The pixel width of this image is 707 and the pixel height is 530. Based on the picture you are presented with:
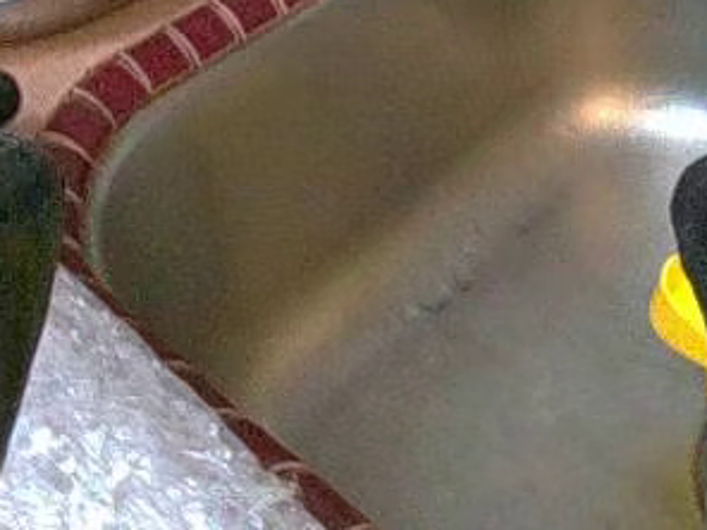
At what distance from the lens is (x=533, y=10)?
0.402 metres

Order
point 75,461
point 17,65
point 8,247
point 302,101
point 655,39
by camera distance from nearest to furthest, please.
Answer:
point 8,247 → point 75,461 → point 17,65 → point 302,101 → point 655,39

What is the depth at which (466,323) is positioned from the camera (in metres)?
0.401

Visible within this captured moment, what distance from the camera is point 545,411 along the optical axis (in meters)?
0.371

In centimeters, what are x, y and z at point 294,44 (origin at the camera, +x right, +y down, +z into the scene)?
(-2.0, -7.7, 32.6)

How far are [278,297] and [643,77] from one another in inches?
7.58

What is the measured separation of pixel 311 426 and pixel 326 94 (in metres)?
0.126

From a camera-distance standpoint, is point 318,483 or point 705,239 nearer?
point 705,239

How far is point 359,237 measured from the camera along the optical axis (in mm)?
396

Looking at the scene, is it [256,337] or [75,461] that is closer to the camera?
[75,461]

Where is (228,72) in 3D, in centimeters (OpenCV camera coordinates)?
(-4.2, -6.4, 31.1)

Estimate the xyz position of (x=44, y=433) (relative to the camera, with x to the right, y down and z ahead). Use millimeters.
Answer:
(-53, 29, 167)

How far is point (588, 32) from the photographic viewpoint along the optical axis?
414 millimetres

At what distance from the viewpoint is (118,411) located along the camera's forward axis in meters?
0.169

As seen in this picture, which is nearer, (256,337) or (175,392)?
(175,392)

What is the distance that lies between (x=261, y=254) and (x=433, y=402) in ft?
0.290

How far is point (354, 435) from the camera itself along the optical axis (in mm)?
373

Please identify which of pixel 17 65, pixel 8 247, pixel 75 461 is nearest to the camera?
pixel 8 247

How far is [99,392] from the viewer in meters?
0.173

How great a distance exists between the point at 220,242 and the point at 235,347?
0.156 feet

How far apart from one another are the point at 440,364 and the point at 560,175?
0.108 m

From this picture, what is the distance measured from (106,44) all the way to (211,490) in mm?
193

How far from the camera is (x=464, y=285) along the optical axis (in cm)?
41.2
